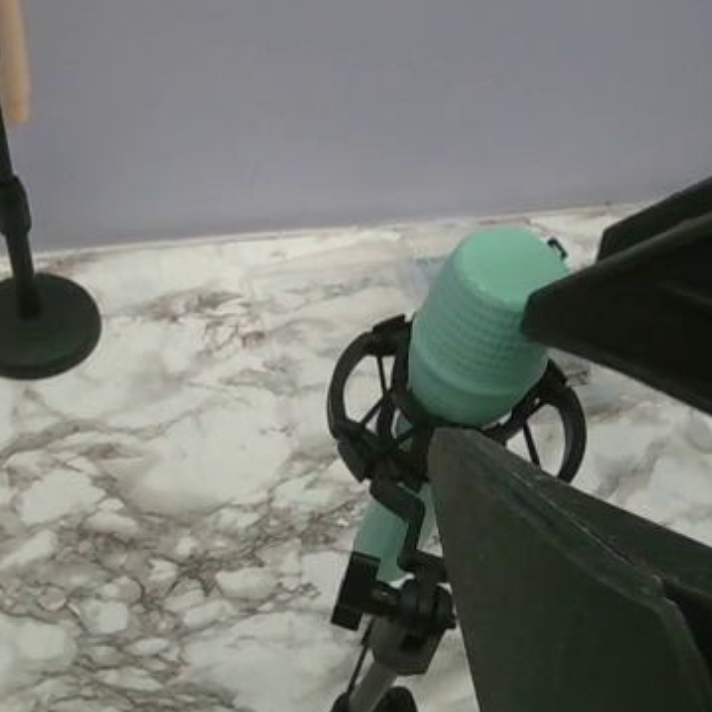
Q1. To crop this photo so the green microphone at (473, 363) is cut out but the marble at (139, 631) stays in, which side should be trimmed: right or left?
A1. right

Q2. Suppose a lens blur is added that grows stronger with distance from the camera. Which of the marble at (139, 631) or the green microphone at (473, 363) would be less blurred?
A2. the green microphone

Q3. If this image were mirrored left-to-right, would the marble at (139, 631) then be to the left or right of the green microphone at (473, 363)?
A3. right

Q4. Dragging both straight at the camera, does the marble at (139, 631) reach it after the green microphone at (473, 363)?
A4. yes

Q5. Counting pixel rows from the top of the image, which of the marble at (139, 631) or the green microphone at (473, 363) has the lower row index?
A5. the green microphone

